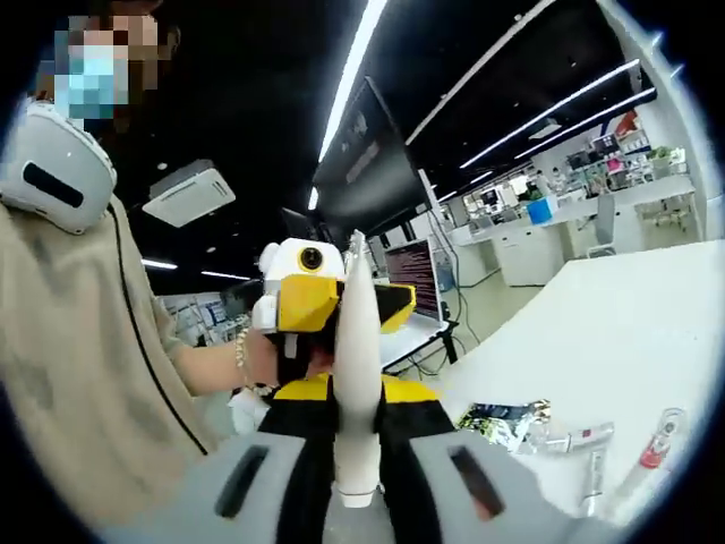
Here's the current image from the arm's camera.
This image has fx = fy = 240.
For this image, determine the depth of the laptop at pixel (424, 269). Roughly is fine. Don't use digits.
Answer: Sixty-three centimetres.
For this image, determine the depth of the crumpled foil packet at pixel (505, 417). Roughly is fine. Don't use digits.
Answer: Thirty-three centimetres.
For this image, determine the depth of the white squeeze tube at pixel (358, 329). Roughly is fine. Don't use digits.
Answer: Nine centimetres.
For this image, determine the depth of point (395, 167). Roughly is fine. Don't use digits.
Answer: Forty-seven centimetres.
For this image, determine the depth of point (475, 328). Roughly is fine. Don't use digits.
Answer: Two hundred nineteen centimetres.
